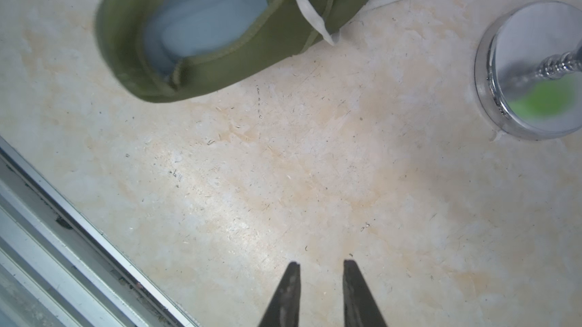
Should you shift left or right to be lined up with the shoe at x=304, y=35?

left

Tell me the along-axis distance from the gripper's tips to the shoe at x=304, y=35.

around 15.2 cm

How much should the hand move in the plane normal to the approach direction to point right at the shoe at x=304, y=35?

left: 1.9 cm, then up: 7.0 cm

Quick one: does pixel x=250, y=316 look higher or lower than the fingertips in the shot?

lower

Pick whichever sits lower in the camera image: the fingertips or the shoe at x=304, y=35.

the fingertips

